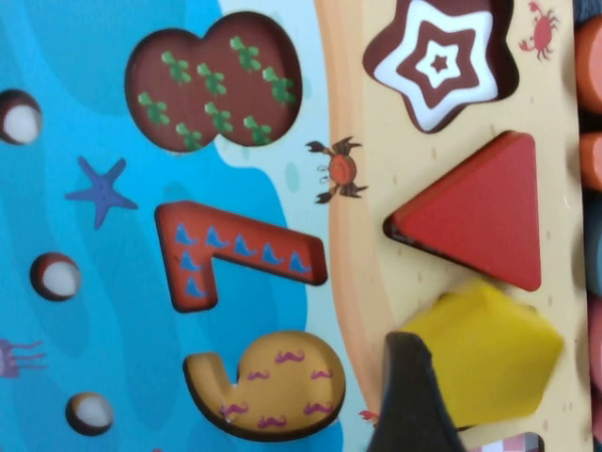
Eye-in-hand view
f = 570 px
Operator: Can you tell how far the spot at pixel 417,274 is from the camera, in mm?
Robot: 130 mm.
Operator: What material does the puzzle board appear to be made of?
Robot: Painted wood, it appears.
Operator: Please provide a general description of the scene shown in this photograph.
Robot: The photograph shows a colourful beach-themed puzzle board with cut-out slots and several shaped pieces, viewed from above. The board is illustrated with blue water, sand and small sea creatures, and a dark gripper finger is visible near the bottom beside a yellow piece. Further rounded, colourful objects line the right edge of the view.
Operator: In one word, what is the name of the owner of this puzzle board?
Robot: Unknown
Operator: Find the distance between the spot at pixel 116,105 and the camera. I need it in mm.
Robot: 124 mm.
